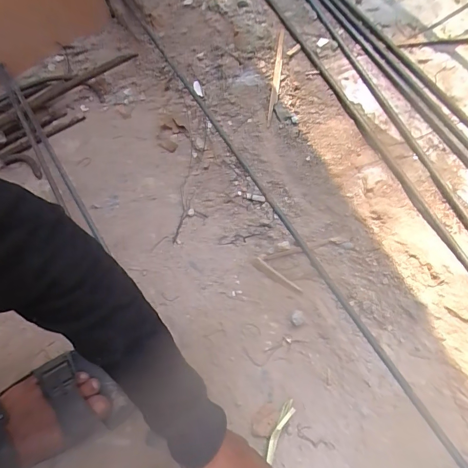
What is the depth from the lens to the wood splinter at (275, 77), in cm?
58.9
